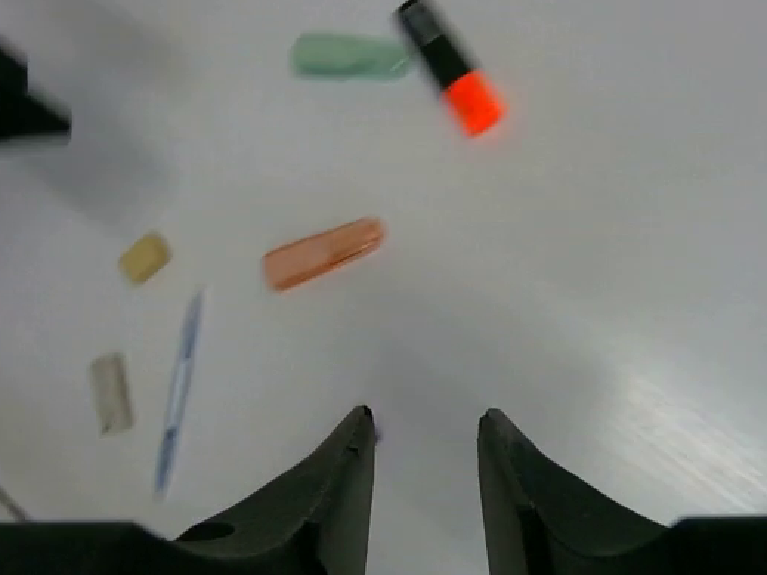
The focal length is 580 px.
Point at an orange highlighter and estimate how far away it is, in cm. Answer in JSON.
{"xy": [475, 105], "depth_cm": 36.3}
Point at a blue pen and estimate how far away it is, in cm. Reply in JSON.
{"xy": [192, 320], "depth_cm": 41.3}
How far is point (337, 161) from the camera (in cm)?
39.7
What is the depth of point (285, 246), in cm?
40.0
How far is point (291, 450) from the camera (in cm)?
38.6
